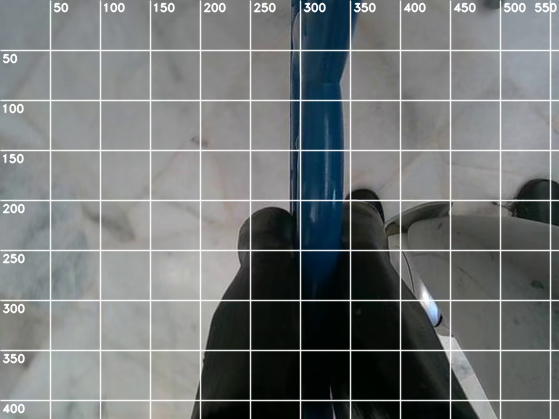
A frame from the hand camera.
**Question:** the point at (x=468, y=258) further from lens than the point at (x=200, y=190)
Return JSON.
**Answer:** {"value": false}

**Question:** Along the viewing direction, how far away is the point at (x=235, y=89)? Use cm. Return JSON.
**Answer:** {"value_cm": 59.8}

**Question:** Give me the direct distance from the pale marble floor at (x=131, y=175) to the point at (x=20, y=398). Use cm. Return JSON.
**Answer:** {"value_cm": 59.4}

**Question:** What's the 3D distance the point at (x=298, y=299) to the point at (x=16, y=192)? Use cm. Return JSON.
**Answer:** {"value_cm": 84.7}

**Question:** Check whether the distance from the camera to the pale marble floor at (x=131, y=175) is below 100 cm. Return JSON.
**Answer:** {"value": true}

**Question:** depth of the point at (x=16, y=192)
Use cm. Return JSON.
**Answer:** {"value_cm": 71.1}

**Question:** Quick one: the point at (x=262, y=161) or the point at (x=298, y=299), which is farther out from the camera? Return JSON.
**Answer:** {"value": "point at (x=262, y=161)"}

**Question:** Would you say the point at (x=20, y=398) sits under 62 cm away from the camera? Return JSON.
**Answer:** {"value": false}

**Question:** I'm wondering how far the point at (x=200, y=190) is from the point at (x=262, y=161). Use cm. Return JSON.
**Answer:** {"value_cm": 13.5}

